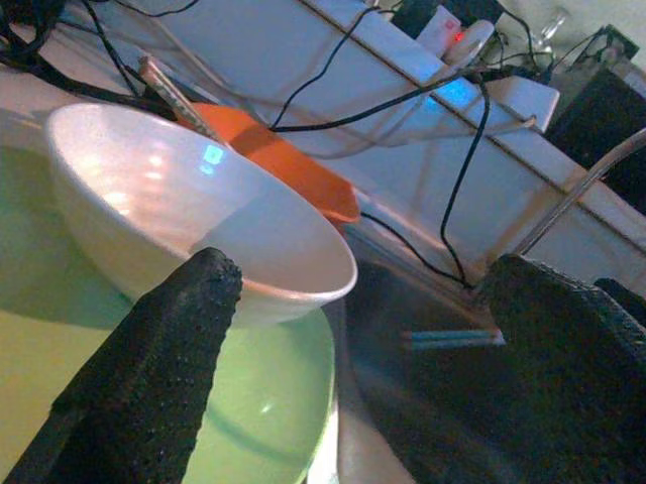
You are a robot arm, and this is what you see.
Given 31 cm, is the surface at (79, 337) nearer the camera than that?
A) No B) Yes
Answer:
B
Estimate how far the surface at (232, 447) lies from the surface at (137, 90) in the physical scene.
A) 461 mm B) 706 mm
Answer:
A
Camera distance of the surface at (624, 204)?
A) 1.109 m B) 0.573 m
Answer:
B
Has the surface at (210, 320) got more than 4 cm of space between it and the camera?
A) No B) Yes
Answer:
B
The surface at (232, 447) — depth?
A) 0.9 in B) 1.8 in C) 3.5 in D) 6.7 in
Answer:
D
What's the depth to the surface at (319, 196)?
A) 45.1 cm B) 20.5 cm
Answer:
A
